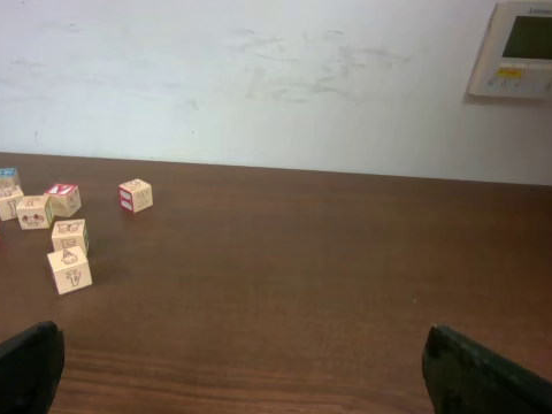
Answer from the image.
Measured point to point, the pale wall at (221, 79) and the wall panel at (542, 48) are 0.447 m apart.
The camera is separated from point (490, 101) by 0.591 m.
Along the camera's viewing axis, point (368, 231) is 0.483 m out.
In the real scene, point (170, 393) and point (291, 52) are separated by 0.467 m, point to point.
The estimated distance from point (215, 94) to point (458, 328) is 0.440 m.
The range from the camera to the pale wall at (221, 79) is 0.558 m.
